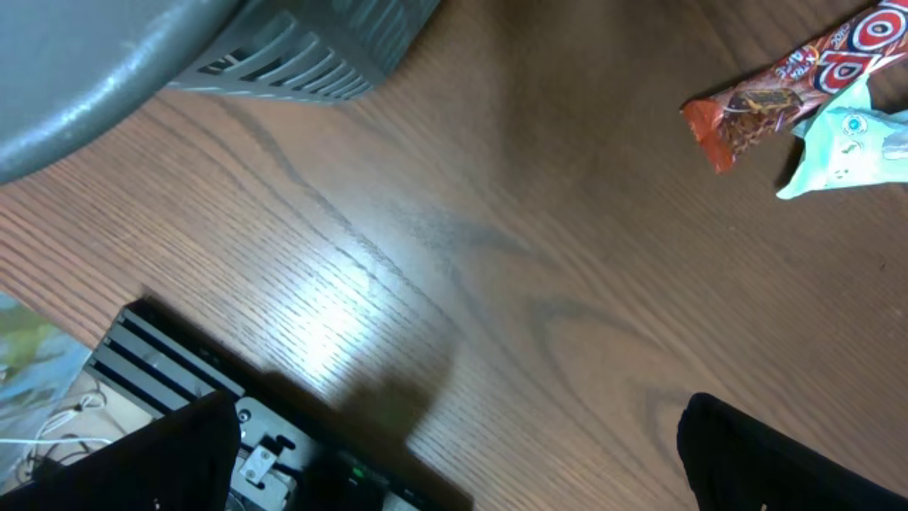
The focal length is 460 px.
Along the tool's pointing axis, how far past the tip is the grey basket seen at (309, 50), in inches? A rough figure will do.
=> Approximately 3 inches.
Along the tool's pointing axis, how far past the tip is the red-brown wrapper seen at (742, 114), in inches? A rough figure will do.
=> Approximately 10 inches.
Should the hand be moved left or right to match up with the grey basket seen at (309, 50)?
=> Left, judging by the image.
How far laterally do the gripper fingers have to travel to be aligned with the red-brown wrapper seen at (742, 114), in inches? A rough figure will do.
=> 7 inches right.
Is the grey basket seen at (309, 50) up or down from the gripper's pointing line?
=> Shift up.
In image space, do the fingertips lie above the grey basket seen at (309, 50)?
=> No.
